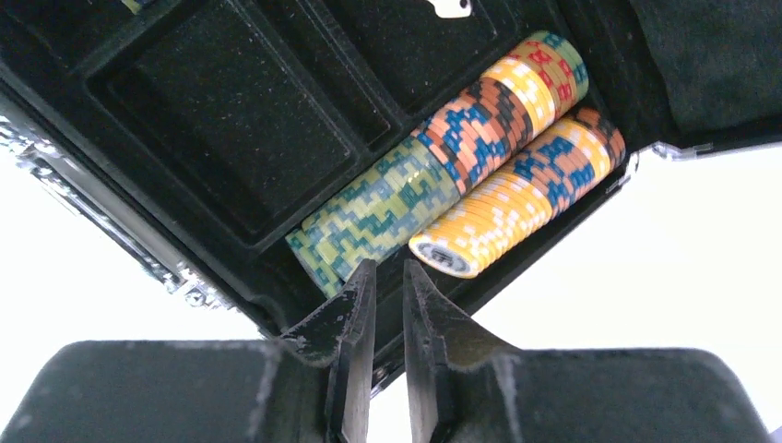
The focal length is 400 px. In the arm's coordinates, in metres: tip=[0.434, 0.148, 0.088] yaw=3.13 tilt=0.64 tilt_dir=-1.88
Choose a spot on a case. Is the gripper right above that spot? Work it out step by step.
Case: at (199, 111)
Where the gripper would land: (375, 239)
Error right in the image ≈ -0.075 m
Error up in the image ≈ 0.054 m
Image right, in the arm's axes = (cos(yaw), sin(yaw)) = (cos(3.13), sin(3.13)) = (-1.000, 0.012)
Image up, in the arm's axes = (-sin(yaw), cos(yaw)) = (-0.012, -1.000)
Move = error right * image right + error up * image up = -0.075 * (-1.000, 0.012) + 0.054 * (-0.012, -1.000) = (0.074, -0.055) m
Goal = tip + move = (0.434, 0.148) + (0.074, -0.055) = (0.508, 0.093) m
Length of the move = sqrt(0.074^2 + (-0.055)^2) = 0.092 m
Lined up (within 0.02 m)? 0.092 >= 0.02, so no
